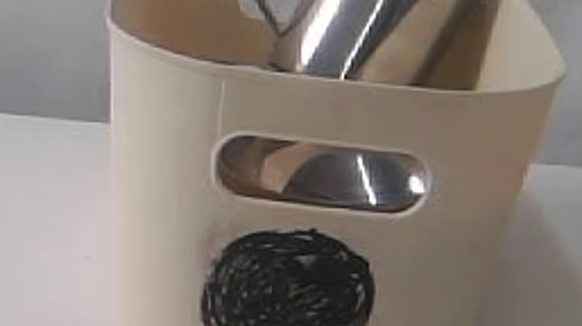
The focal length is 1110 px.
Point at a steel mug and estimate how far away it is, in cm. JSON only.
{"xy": [381, 7], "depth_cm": 52.7}
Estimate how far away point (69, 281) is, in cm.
54.3
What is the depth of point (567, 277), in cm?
59.1
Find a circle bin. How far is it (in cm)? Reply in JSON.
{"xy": [254, 290], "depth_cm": 43.7}
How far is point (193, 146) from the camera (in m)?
0.405
